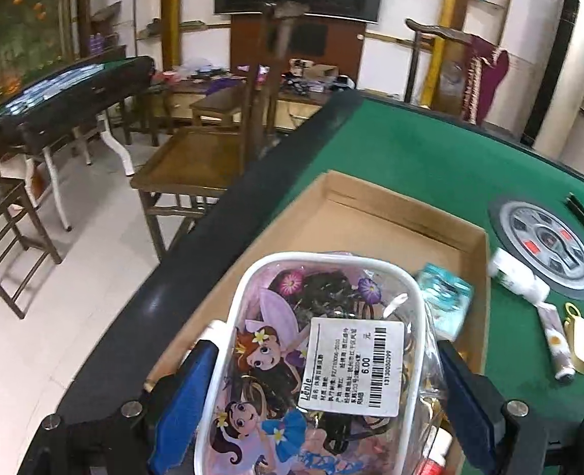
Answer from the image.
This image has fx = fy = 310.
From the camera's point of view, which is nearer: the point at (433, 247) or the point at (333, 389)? The point at (333, 389) is closest.
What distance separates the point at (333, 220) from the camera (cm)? 36.3 centimetres, roughly.
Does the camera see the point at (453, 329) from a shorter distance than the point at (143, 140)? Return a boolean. True
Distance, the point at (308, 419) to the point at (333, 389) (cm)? Straight line: 1.3 centimetres.
